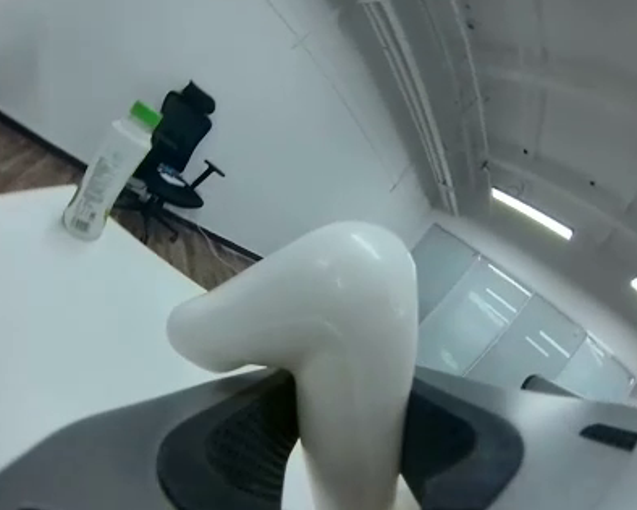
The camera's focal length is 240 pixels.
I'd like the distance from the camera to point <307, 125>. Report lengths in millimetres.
2448 mm
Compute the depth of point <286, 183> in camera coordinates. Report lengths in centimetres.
273.5 cm
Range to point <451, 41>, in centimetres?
201.6 cm
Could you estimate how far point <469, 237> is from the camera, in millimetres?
4038 mm
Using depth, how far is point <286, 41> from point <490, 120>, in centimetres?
310.1 cm
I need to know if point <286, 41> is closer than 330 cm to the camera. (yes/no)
yes
